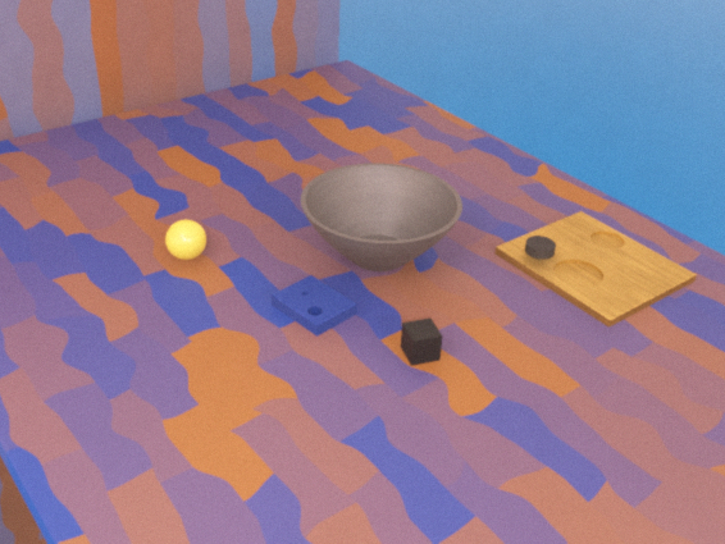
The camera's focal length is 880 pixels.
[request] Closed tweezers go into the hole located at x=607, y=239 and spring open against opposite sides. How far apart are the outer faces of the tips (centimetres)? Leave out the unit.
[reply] 4
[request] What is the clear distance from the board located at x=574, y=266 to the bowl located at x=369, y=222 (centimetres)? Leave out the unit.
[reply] 6
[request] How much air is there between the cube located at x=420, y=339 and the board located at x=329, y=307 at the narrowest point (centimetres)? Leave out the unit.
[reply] 6
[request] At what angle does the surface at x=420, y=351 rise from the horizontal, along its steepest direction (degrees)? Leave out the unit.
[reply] 90
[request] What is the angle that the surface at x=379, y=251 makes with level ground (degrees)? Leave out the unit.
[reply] 58
